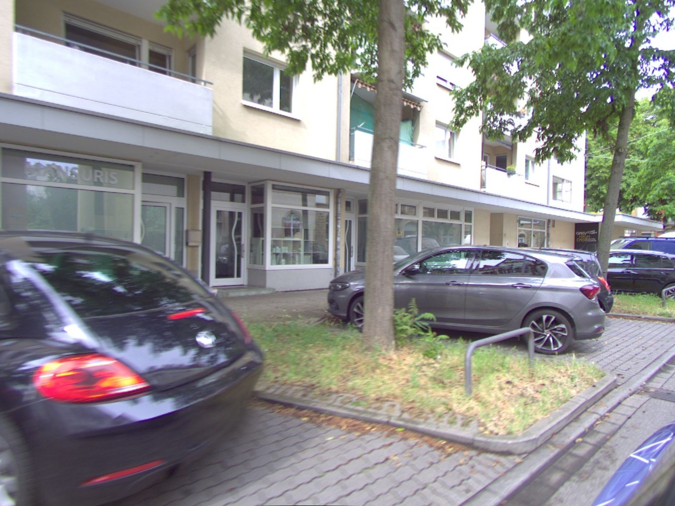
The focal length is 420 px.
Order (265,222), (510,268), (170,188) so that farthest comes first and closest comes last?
(265,222), (170,188), (510,268)

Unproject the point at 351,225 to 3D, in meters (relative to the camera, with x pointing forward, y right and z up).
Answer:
(14.67, 0.48, 0.93)

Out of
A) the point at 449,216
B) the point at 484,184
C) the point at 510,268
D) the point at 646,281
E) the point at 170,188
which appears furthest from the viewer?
the point at 484,184

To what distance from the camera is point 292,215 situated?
1210 cm

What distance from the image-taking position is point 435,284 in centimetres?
666

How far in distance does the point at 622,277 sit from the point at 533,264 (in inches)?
316

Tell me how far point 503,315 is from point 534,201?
14.6m

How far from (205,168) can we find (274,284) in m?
3.45

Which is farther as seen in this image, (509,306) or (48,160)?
(48,160)

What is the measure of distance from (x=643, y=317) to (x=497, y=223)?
11692mm

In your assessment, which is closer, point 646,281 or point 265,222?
point 265,222

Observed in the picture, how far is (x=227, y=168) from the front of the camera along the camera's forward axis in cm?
972

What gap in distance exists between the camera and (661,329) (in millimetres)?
8451

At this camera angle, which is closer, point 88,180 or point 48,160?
point 48,160

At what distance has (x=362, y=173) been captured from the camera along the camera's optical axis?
1132 cm

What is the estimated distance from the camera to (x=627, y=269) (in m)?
12.6

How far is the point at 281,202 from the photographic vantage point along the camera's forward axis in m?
11.8

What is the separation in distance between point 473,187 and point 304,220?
9200 millimetres

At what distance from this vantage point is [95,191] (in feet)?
26.3

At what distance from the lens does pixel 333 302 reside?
7.37 metres

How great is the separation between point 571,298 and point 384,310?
8.62 ft

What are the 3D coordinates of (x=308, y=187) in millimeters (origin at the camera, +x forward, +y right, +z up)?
(11955, -847, 1811)

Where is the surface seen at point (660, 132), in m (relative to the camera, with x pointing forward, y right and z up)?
(29.56, 21.45, 7.76)
